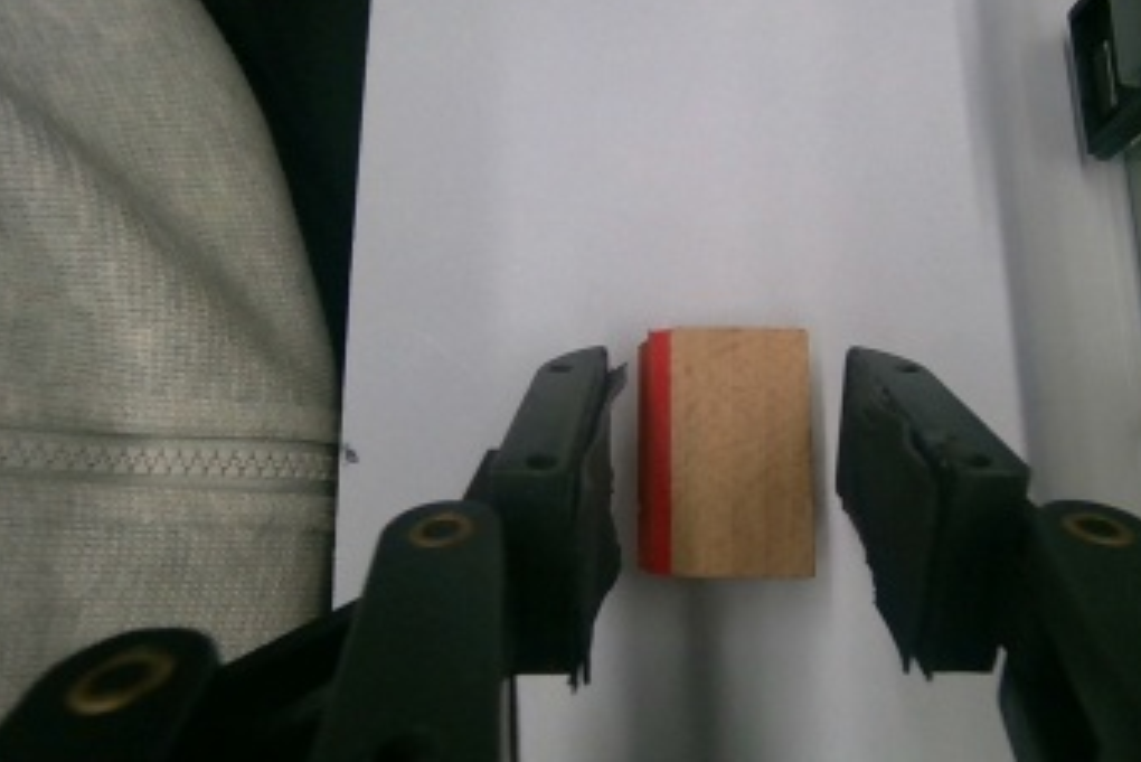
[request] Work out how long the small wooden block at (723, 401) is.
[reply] Tip to tip, the small wooden block at (723, 401) measures about 0.034 m.
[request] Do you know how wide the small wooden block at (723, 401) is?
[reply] The width across the small wooden block at (723, 401) works out to 0.024 m.
